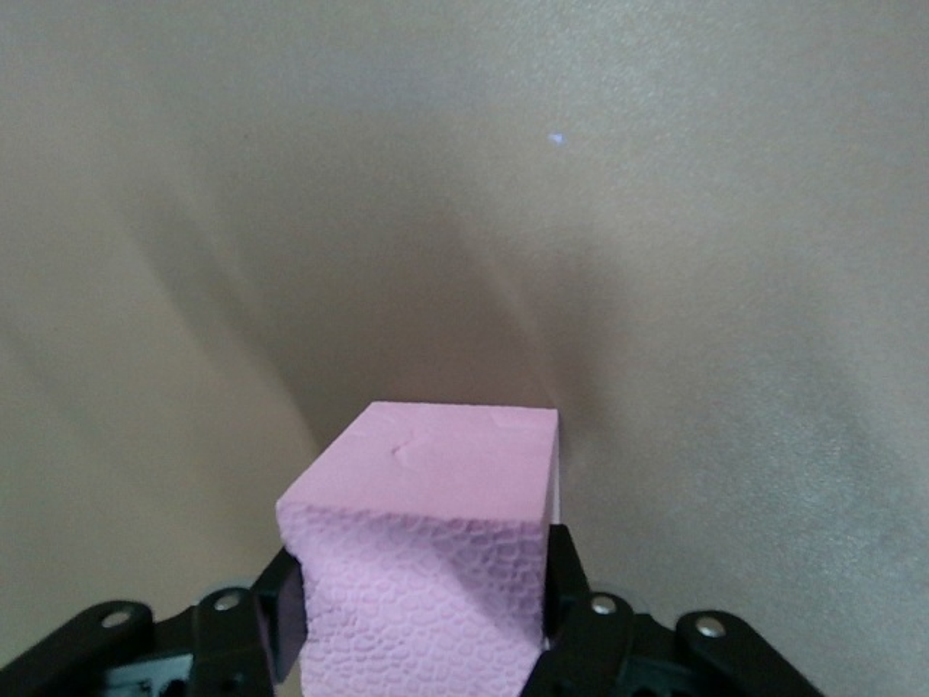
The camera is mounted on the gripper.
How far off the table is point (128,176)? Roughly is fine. Roughly 0 mm
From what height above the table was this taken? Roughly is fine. Roughly 161 mm
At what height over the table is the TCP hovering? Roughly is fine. Roughly 27 mm
